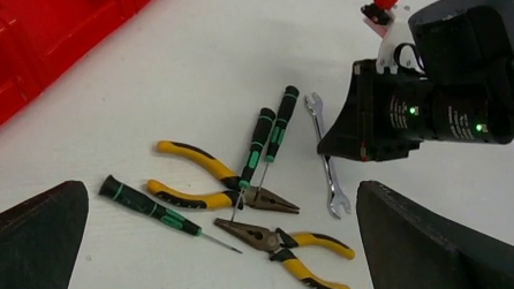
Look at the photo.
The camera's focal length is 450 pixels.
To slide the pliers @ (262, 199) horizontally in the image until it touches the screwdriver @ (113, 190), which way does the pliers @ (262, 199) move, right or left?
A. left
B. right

A

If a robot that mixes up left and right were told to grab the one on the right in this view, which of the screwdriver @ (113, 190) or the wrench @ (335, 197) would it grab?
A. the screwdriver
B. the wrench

A

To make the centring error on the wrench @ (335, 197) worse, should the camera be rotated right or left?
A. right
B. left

B

